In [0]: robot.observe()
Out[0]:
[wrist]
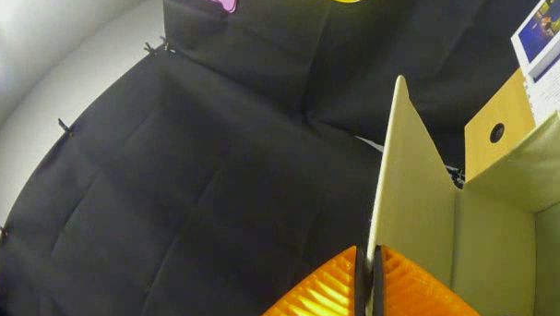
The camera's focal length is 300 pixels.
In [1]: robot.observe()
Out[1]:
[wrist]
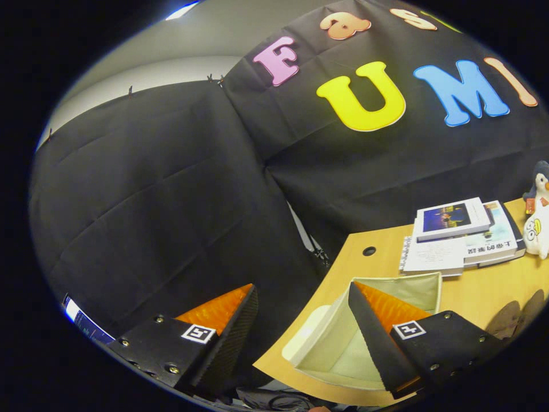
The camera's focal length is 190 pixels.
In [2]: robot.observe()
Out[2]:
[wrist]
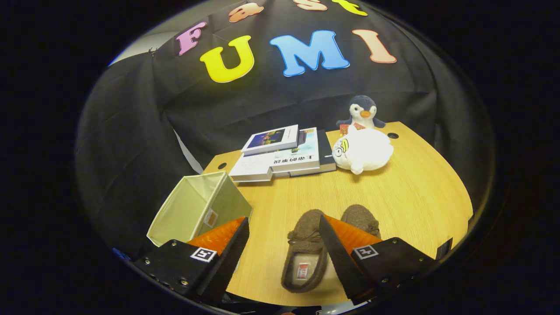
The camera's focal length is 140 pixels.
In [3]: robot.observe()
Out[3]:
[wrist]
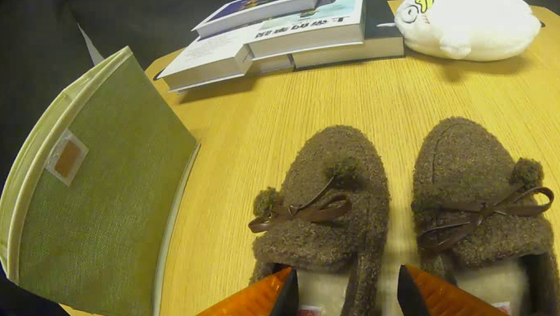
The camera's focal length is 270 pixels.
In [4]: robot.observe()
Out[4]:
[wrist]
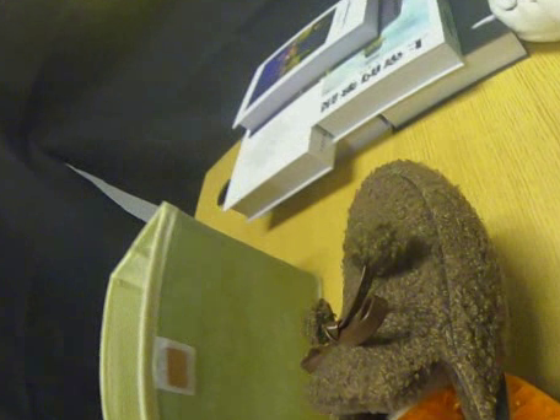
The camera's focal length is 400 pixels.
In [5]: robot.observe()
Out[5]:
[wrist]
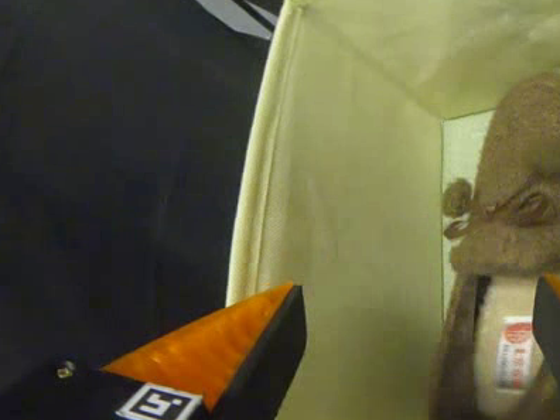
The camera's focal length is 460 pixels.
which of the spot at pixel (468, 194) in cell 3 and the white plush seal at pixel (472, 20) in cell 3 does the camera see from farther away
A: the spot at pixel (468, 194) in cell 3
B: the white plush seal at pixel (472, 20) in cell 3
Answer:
B: the white plush seal at pixel (472, 20) in cell 3
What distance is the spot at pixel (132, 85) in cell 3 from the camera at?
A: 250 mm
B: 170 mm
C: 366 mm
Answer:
A: 250 mm
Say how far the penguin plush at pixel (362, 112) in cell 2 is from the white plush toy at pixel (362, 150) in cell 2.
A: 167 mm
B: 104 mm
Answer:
A: 167 mm
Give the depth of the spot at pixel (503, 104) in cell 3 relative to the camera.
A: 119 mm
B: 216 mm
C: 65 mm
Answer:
B: 216 mm
